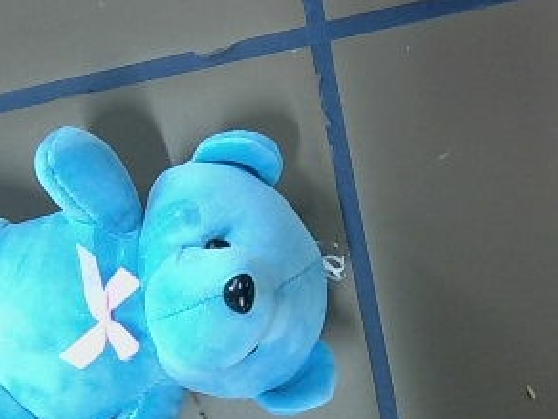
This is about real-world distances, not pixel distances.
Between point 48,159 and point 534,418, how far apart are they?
0.917 feet

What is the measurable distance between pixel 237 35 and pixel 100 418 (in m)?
0.20

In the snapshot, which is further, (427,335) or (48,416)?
(427,335)

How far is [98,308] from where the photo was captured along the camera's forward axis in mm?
411

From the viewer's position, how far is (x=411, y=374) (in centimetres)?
46.5

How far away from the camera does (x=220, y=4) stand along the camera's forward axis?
0.45m

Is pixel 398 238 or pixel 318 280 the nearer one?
pixel 318 280

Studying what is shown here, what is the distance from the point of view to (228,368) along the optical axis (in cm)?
39.3

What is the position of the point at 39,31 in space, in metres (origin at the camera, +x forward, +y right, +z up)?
(0.461, -0.125, 0.092)

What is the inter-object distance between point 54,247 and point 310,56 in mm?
160

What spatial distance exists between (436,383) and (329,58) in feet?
0.58

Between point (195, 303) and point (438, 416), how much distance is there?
161 mm

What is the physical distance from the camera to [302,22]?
45.2cm

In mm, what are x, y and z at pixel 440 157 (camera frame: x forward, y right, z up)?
(454, 82, 26)

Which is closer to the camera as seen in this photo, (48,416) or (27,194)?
(48,416)

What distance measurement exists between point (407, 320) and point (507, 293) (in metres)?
0.05

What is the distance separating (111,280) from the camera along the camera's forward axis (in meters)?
0.41

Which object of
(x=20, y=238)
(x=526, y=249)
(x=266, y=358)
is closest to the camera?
(x=266, y=358)

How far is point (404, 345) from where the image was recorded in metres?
0.46

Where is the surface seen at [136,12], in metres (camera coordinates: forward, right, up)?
(0.457, -0.073, 0.101)

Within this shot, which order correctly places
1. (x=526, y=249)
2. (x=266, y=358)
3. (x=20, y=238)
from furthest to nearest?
(x=526, y=249) > (x=20, y=238) > (x=266, y=358)

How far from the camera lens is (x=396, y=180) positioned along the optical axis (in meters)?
0.46

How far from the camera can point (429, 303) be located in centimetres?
46.1
